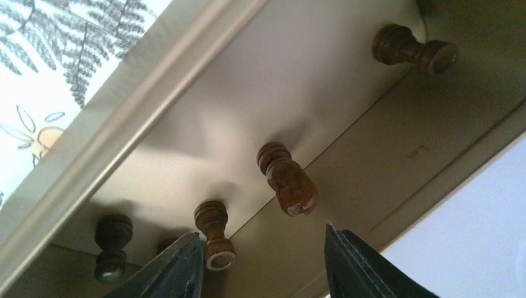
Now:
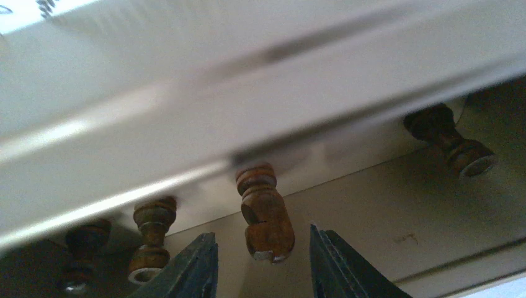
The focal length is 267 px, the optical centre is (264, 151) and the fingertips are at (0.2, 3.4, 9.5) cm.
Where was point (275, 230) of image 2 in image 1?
[297, 187]
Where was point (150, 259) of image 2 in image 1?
[215, 247]
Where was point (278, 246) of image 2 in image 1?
[303, 197]
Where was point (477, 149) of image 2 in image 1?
[432, 46]
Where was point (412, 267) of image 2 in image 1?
[431, 171]
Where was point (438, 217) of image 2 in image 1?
[439, 120]
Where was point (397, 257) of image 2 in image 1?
[416, 168]
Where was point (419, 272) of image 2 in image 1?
[437, 172]
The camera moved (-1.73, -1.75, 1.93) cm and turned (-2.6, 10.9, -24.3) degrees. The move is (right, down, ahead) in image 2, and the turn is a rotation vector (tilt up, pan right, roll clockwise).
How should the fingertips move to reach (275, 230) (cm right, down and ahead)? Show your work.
Match in image 1: (297, 187)
Lens distortion: small
With the camera's turn undone = (297, 187) rotated by (2.6, -10.9, 24.3) degrees = (232, 175)
Disparity in y = 175 - 230 = -55 px
Pixels from centre = 175 - 151 = 24 px
Depth = (focal length × move down - pixels from centre × move ahead) / disparity = (267 × (-1.75) - 24 × 1.93) / (-55) = (-467.25 - 46.32) / (-55) = -513.57 / (-55) = 9.3 cm
Right of the camera = (x - centre x) × depth / focal length = (275 - 264) × 9.3 / 267 = 0.4 cm
Down from the camera = (y - centre y) × depth / focal length = (230 - 151) × 9.3 / 267 = 2.8 cm
Offset = (right, down, depth) - fingertips = (0.4, 2.8, 9.3) - (0.2, 3.4, 9.5) = (0.2, -0.6, -0.2) cm
Would closing now pinch that exact spot? yes
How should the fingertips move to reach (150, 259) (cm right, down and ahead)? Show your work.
Match in image 1: (215, 247)
Lens distortion: small
With the camera's turn undone = (215, 247) rotated by (2.6, -10.9, 24.3) degrees = (127, 199)
Disparity in y = 199 - 259 = -60 px
Pixels from centre = 199 - 151 = 48 px
Depth = (focal length × move down - pixels from centre × move ahead) / disparity = (267 × (-1.75) - 48 × 1.93) / (-60) = (-467.25 - 92.64) / (-60) = -559.89 / (-60) = 9.3 cm
Right of the camera = (x - centre x) × depth / focal length = (150 - 264) × 9.3 / 267 = -4.0 cm
Down from the camera = (y - centre y) × depth / focal length = (259 - 151) × 9.3 / 267 = 3.8 cm
Offset = (right, down, depth) - fingertips = (-4.0, 3.8, 9.3) - (0.2, 3.4, 9.5) = (-4.2, 0.4, -0.2) cm
Would closing now pinch that exact spot? maybe
